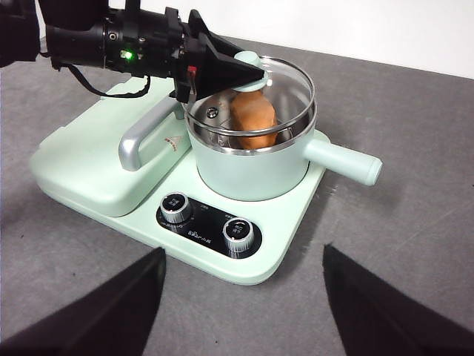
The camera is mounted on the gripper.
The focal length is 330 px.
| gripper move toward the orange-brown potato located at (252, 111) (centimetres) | right 1.1, then up 0.3, then forward 28.0 |
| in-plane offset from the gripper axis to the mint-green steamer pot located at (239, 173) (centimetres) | left 0.4, then down 6.0 |
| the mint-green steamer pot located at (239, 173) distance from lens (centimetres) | 37.2 |
